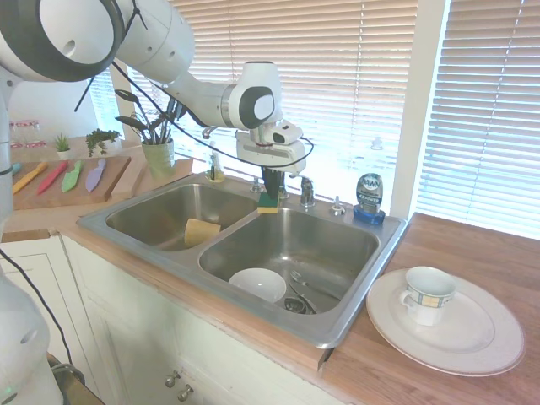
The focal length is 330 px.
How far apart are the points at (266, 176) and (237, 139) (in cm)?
12.1
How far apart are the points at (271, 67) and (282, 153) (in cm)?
19.3
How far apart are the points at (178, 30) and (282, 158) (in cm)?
38.5
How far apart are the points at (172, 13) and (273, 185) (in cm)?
47.9
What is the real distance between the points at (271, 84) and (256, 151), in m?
0.178
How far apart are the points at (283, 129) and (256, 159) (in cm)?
12.0
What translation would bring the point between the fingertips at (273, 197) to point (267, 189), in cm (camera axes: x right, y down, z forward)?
-1.6, -2.2, -1.8
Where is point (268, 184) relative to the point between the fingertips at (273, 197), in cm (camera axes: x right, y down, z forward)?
-1.4, -3.5, -2.9
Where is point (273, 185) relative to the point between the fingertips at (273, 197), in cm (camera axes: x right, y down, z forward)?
0.0, -3.2, -3.9
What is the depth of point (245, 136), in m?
0.843
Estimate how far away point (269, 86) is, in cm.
71.1
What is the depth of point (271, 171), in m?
0.844
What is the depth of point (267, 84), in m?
0.704
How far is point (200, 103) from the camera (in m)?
0.697
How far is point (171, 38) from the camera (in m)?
0.461
